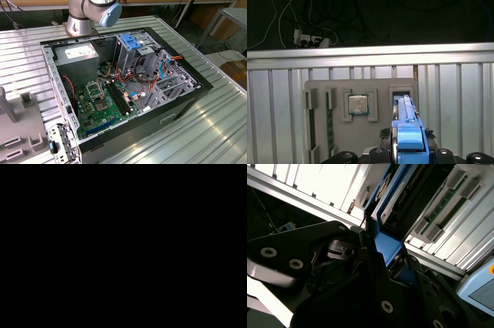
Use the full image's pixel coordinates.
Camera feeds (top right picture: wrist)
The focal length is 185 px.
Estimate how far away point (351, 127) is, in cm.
34.0
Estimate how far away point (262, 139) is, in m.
0.354
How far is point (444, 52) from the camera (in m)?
0.339
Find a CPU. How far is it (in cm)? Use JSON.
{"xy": [357, 104], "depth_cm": 32.6}
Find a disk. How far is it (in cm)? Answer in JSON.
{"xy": [409, 133], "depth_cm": 12.5}
